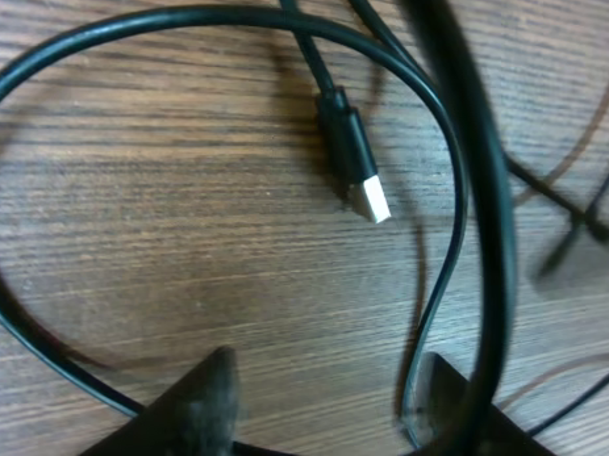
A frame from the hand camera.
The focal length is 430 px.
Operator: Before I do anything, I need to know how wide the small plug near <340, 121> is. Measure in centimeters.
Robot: 1.0 centimetres.
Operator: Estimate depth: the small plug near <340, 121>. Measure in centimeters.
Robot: 10.5 centimetres.
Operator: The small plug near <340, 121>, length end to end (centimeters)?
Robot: 3.6 centimetres.
